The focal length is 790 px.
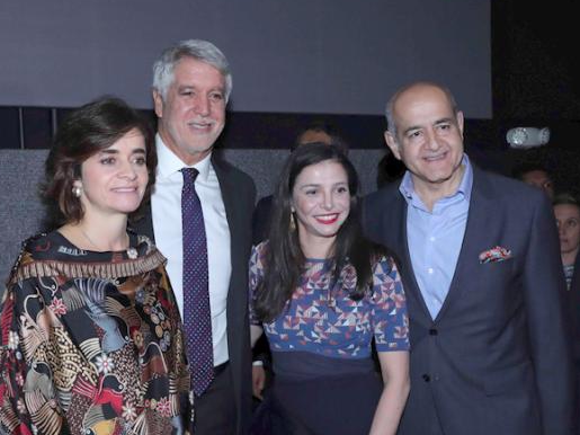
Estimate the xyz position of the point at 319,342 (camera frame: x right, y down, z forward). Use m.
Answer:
(0.08, 0.35, 2.21)

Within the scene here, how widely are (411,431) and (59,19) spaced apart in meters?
1.93

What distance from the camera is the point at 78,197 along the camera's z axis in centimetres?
190

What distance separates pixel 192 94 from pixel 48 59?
75 cm

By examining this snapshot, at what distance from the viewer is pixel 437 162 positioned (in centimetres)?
227

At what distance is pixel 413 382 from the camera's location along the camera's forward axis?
7.60ft

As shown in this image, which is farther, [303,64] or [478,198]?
[303,64]

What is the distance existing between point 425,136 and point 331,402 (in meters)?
0.81

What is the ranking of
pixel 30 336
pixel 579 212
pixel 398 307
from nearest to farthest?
pixel 30 336 → pixel 398 307 → pixel 579 212

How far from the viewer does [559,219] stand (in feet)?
11.4

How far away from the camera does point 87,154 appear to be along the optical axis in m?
1.87

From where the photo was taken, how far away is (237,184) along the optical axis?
2.66 metres

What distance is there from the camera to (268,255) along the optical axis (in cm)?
235

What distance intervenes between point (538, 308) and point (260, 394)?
3.85ft

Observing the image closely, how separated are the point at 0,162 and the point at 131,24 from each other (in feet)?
2.43

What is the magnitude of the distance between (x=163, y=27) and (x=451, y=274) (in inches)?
62.9

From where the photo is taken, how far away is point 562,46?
4.56m

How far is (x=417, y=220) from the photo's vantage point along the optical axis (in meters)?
2.38

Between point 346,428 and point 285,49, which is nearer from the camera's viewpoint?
point 346,428

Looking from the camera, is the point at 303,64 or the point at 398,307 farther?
the point at 303,64

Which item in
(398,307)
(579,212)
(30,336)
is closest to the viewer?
(30,336)

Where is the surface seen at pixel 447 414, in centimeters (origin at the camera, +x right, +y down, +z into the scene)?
(46, 57, 227)

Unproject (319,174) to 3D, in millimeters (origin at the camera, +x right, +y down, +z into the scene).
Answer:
(84, -124, 2252)
